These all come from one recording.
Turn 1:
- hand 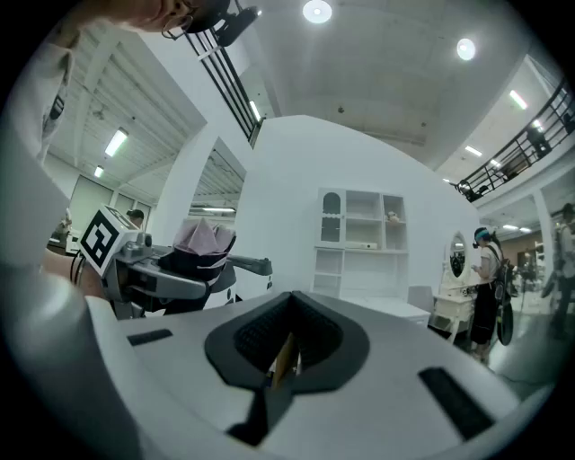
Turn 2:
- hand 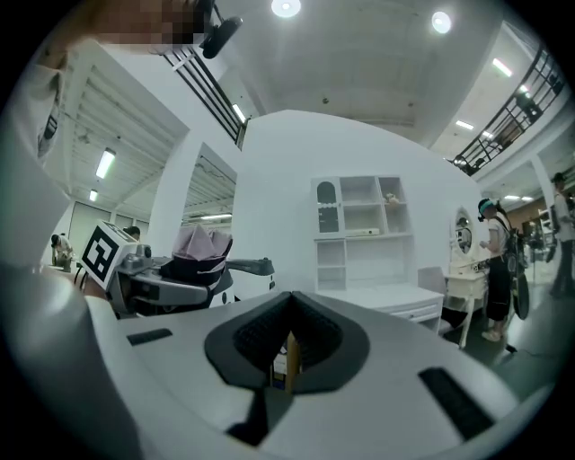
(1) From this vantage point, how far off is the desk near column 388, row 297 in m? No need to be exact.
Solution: 0.8
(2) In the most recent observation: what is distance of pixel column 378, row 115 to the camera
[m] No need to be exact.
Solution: 3.1
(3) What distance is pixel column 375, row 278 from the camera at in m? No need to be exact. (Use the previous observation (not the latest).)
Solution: 1.3
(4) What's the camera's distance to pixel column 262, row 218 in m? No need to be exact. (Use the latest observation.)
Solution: 1.7
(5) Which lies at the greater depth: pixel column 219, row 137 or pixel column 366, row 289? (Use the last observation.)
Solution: pixel column 219, row 137
